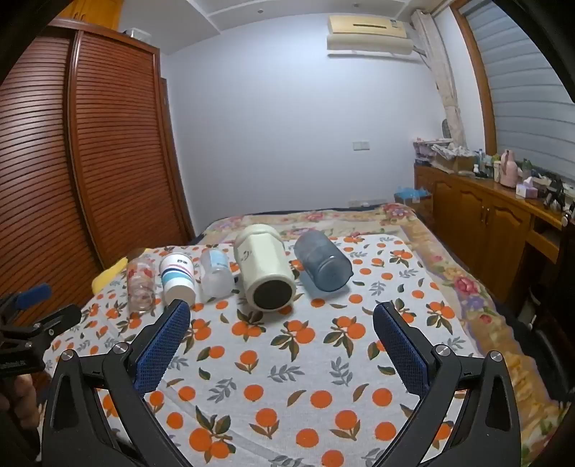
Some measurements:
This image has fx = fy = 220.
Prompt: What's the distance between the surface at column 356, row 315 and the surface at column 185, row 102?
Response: The distance is about 2526 millimeters.

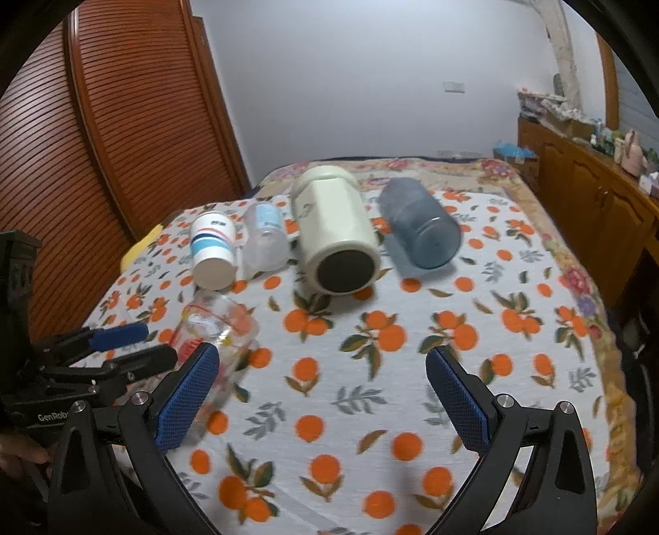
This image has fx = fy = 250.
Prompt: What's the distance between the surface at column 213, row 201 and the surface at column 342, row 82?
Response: The distance is about 1395 millimeters.

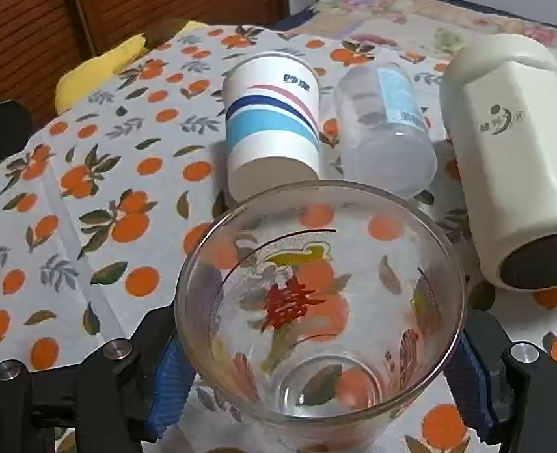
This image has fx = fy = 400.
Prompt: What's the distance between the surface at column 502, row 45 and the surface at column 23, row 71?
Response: The distance is about 822 millimeters.

